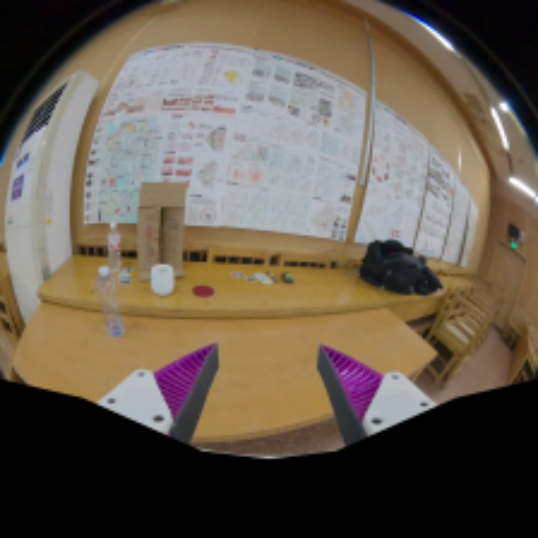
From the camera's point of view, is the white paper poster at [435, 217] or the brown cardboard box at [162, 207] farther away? white paper poster
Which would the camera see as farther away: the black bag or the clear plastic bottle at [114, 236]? black bag
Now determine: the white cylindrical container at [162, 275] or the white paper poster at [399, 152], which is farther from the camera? white paper poster
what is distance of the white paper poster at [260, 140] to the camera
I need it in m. 0.969
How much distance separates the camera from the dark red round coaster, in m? 0.817
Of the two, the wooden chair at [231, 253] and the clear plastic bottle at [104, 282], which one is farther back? wooden chair
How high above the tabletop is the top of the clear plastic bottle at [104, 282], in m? 0.228
